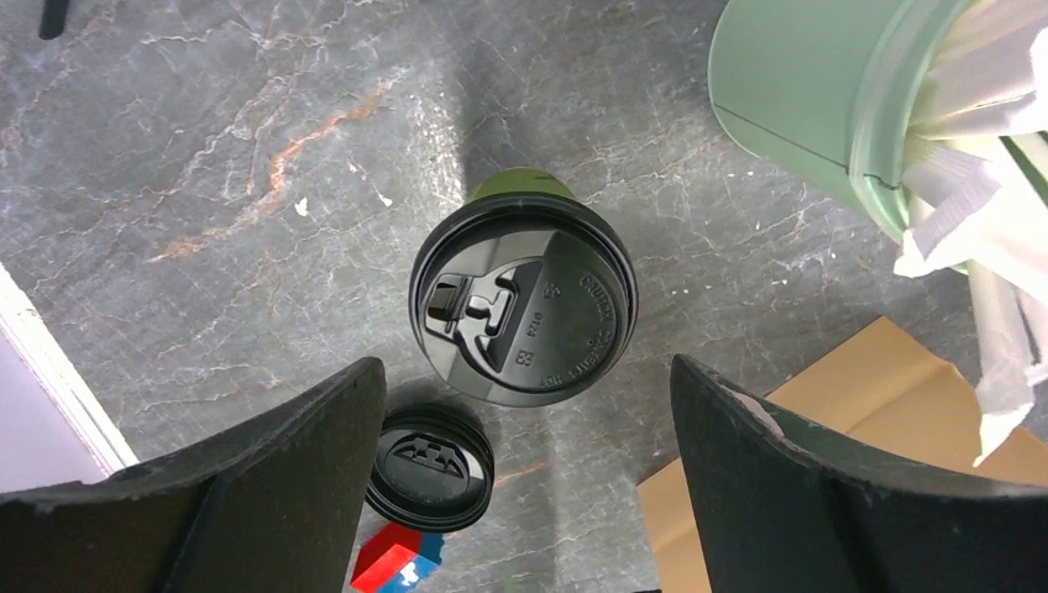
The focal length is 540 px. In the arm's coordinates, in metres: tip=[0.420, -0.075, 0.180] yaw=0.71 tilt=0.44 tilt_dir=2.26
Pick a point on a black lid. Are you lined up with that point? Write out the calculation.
Black lid: at (522, 274)
Spot straight below the gripper: (524, 290)
Error right in the image ~ -0.001 m
Error up in the image ~ 0.007 m
Image right, in the arm's axes = (cos(yaw), sin(yaw)) = (cos(0.71), sin(0.71)) = (0.758, 0.652)
Image up, in the arm's axes = (-sin(yaw), cos(yaw)) = (-0.652, 0.758)
Move = error right * image right + error up * image up = -0.001 * (0.758, 0.652) + 0.007 * (-0.652, 0.758) = (-0.005, 0.005) m
New position = tip + move = (0.420, -0.075) + (-0.005, 0.005) = (0.415, -0.070) m
Distance to move = sqrt((-0.005)**2 + 0.005**2) = 0.007 m
Lined up (within 0.02 m)? 0.007 < 0.02, so yes
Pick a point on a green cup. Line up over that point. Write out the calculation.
Green cup: at (819, 62)
Spot straight below the gripper: (524, 290)
Error right in the image ~ 0.095 m
Error up in the image ~ 0.077 m
Image right, in the arm's axes = (cos(yaw), sin(yaw)) = (cos(0.71), sin(0.71)) = (0.758, 0.652)
Image up, in the arm's axes = (-sin(yaw), cos(yaw)) = (-0.652, 0.758)
Move = error right * image right + error up * image up = 0.095 * (0.758, 0.652) + 0.077 * (-0.652, 0.758) = (0.022, 0.120) m
New position = tip + move = (0.420, -0.075) + (0.022, 0.120) = (0.442, 0.045) m
Distance to move = sqrt(0.022**2 + 0.120**2) = 0.122 m
Lined up before the move (within 0.02 m)? 0.122 >= 0.02, so no
